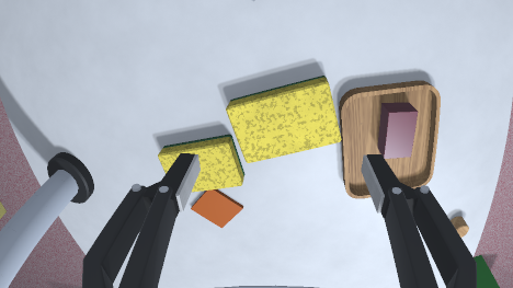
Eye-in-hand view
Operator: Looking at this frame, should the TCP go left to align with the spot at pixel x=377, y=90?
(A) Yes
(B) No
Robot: B
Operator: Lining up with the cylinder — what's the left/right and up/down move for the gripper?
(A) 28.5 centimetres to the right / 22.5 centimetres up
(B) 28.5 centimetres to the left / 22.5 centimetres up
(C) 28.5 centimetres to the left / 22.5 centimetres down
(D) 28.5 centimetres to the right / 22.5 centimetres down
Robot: D
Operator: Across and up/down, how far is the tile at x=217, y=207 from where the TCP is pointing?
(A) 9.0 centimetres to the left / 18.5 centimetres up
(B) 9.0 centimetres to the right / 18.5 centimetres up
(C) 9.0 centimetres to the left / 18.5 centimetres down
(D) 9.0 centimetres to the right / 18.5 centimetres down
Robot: C
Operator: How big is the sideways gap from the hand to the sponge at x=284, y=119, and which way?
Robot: 0.3 centimetres to the right
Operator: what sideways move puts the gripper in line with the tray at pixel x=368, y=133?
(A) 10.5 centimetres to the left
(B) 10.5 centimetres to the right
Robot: B
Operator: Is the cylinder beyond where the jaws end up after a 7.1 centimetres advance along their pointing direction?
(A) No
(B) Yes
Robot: B
